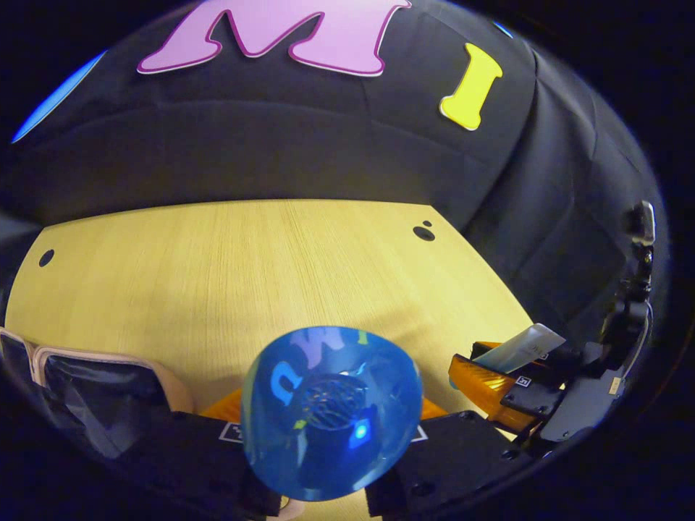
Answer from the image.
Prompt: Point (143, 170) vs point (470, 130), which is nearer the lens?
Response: Point (143, 170), I think.

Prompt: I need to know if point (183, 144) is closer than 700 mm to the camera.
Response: yes

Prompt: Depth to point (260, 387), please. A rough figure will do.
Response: The depth is 64 mm.

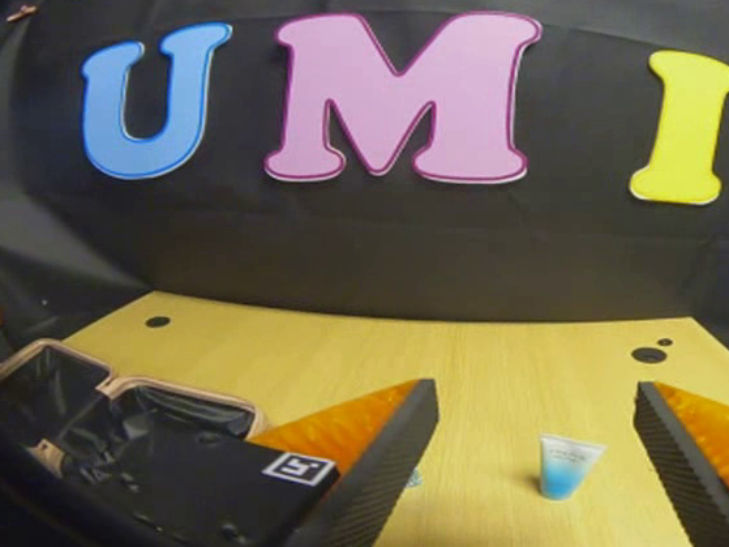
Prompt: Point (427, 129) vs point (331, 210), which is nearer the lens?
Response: Point (427, 129), I think.

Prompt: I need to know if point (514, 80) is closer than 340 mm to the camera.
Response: no

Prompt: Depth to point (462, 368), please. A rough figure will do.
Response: The depth is 529 mm.

